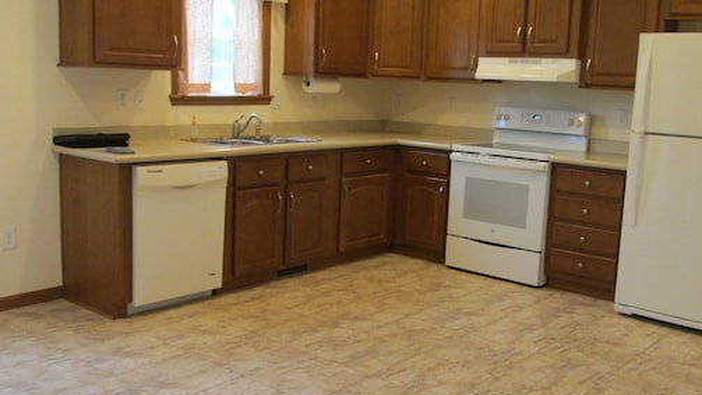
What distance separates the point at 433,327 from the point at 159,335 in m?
1.46

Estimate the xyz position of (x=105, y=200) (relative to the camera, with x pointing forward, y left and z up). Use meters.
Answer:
(4.08, 1.31, -0.01)

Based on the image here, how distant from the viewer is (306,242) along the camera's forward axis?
16.9ft

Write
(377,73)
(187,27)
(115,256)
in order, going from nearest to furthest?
(115,256) → (187,27) → (377,73)

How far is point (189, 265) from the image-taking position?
172 inches

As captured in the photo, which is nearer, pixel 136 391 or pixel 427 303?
pixel 136 391

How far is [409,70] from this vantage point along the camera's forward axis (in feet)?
19.4

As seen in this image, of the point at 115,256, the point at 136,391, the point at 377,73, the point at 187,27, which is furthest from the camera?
the point at 377,73

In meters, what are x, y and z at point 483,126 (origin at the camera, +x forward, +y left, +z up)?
(5.96, -1.05, 0.56)

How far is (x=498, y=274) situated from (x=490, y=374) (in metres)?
1.73

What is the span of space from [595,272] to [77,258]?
124 inches

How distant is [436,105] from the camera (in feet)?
20.5

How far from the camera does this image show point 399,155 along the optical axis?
577cm

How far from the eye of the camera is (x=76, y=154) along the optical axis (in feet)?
13.7

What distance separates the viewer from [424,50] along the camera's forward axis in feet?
19.2

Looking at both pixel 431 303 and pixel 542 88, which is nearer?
pixel 431 303

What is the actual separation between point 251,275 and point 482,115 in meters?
2.31

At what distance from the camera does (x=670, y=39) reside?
4113mm

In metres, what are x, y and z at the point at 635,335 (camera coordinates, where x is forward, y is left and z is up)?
(4.18, -1.59, -0.77)

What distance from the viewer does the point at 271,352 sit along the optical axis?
12.3 ft

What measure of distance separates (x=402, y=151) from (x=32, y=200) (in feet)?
8.66

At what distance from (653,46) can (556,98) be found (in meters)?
1.38

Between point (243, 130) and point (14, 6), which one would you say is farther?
point (243, 130)
